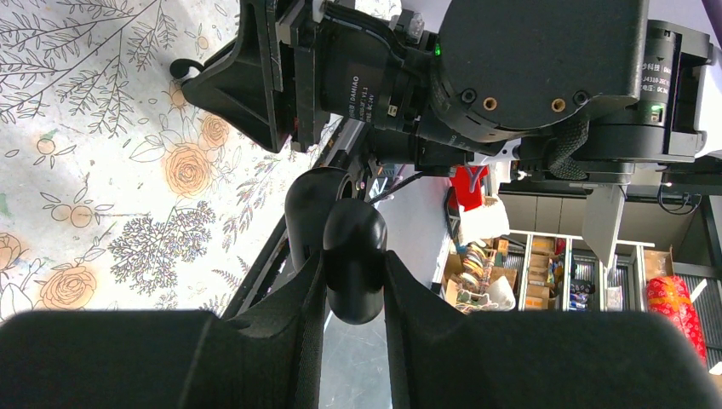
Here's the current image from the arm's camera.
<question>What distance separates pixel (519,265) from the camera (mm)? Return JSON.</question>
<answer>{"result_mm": 3930}</answer>
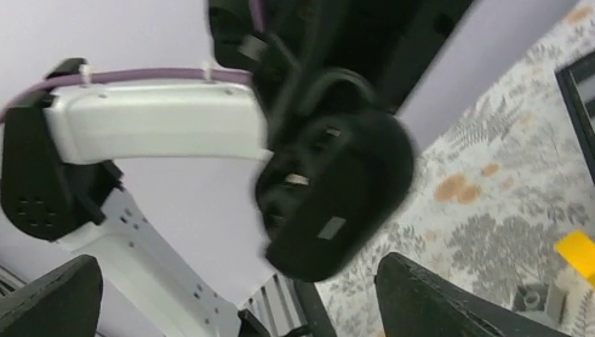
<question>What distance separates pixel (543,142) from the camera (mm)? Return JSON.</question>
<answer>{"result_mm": 627}</answer>
